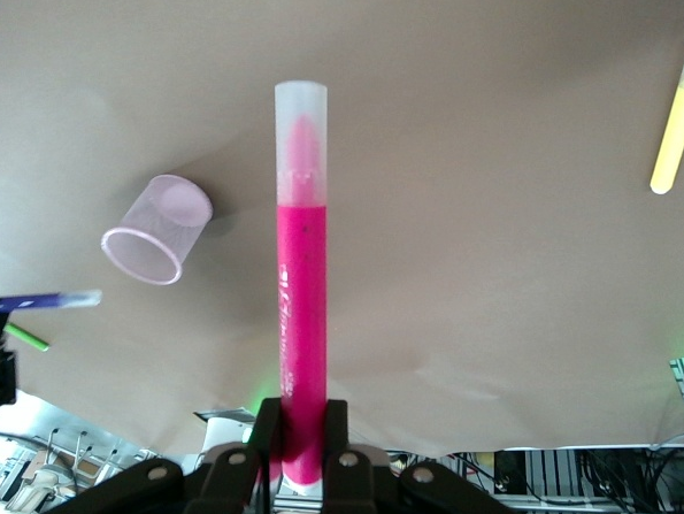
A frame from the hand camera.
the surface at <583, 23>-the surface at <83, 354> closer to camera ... the surface at <583, 23>
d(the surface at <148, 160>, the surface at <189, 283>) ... 23.2 centimeters
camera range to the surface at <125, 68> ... 42.5 centimeters
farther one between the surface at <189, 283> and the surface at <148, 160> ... the surface at <189, 283>
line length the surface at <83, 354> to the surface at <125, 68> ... 81.1 centimeters
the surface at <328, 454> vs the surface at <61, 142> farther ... the surface at <61, 142>
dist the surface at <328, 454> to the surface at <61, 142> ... 54.5 centimeters
